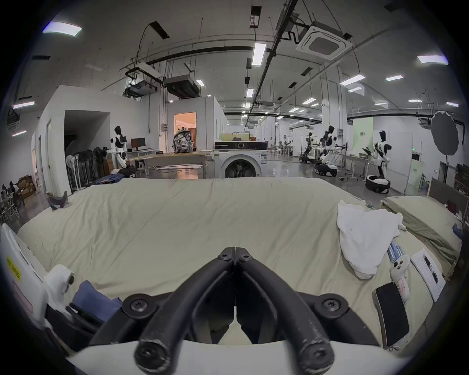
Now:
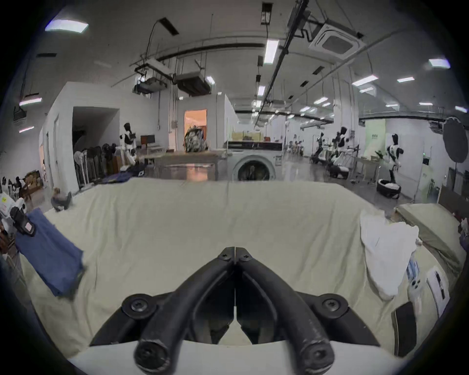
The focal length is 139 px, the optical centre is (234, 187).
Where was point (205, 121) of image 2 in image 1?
[194, 124]
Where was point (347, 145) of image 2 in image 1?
[335, 143]
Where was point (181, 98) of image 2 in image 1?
[171, 101]
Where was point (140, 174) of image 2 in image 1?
[131, 177]
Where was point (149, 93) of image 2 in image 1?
[139, 97]
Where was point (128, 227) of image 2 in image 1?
[120, 219]
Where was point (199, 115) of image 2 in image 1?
[189, 117]
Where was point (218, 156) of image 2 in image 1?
[205, 157]
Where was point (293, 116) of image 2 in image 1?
[282, 117]
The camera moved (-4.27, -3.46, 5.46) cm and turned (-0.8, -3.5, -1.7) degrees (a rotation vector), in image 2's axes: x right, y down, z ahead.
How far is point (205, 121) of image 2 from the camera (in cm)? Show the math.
Same point in image 1: (194, 124)
Lens distortion: too large to triangulate
Estimated depth: about 585.9 cm
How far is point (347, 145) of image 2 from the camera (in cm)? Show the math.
Same point in image 1: (335, 143)
Lens distortion: too large to triangulate
Estimated depth: about 296.7 cm
